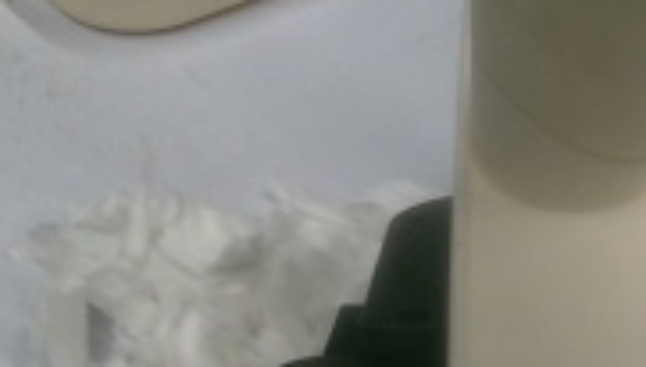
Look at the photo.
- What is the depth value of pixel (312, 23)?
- 31.6 cm
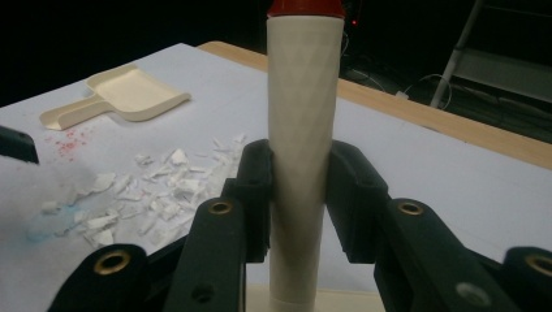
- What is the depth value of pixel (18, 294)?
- 22.9 cm
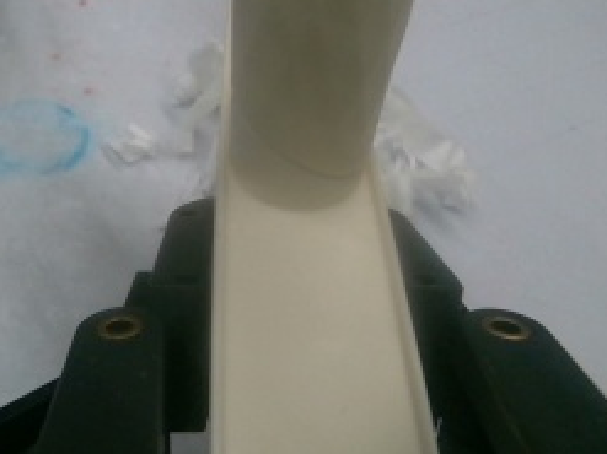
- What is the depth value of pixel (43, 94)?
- 22.9 cm
